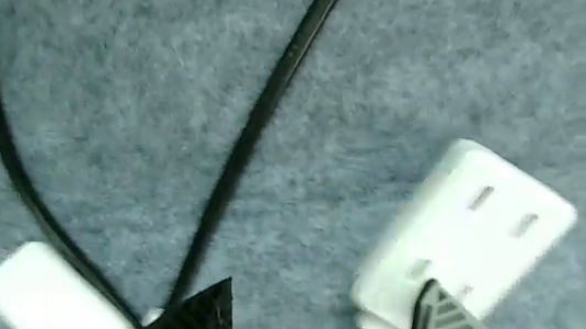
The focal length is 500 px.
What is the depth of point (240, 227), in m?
0.138
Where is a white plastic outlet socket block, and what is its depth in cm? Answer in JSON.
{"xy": [469, 234], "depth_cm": 12.4}
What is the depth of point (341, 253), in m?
0.135
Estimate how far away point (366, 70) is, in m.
0.122
